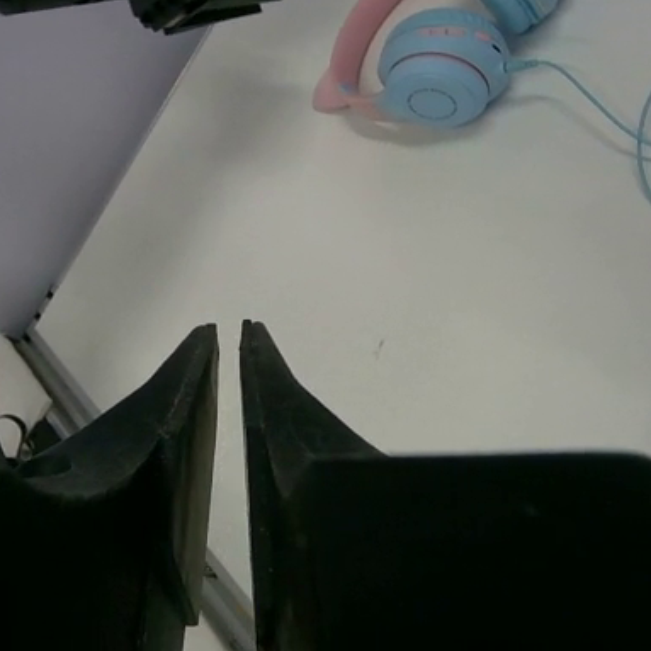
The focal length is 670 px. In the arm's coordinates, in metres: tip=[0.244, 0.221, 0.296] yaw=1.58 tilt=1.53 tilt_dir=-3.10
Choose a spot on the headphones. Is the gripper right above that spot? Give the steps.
Headphones: pixel (444, 62)
Going straight down, the gripper lands at: (614, 549)
Error right in the image: about 0.009 m, ignoring height (the point only appears left of the landing spot because of the viewpoint)
Error up in the image: about 0.276 m
Image right, in the arm's axes = (cos(yaw), sin(yaw)) = (cos(1.58), sin(1.58)) = (-0.009, 1.000)
Image up, in the arm's axes = (-sin(yaw), cos(yaw)) = (-1.000, -0.009)
Move = error right * image right + error up * image up = 0.009 * (-0.009, 1.000) + 0.276 * (-1.000, -0.009) = (-0.276, 0.007) m
Target = tip + move = (0.244, 0.221) + (-0.276, 0.007) = (-0.032, 0.228) m
Distance to move = sqrt((-0.276)^2 + 0.007^2) = 0.276 m
Lined up (within 0.02 m)? 0.276 >= 0.02, so no
